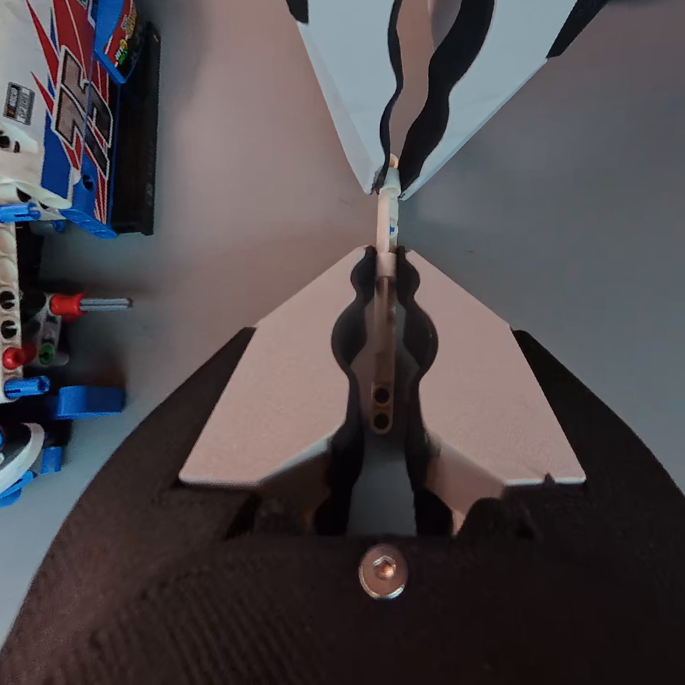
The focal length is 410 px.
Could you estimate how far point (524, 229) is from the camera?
15.0 cm

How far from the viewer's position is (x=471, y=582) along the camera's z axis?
5.2cm

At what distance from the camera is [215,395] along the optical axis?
0.273ft

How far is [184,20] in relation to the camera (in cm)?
17.6

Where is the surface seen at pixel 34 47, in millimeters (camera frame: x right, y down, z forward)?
(-95, -93, 128)

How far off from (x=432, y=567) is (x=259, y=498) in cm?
2.8

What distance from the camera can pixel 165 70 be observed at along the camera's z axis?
17.3cm

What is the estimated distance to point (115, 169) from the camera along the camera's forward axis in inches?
6.37

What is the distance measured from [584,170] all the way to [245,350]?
15.2 cm

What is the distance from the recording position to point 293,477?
0.070 m

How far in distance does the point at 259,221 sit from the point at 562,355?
12.4cm

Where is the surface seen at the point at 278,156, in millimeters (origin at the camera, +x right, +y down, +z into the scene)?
(-26, -77, 163)

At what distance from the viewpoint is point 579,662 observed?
45 millimetres

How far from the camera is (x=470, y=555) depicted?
2.13 inches

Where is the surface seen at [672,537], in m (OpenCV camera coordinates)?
(0.046, 0.027, 0.057)

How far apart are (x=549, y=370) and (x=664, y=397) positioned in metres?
0.091
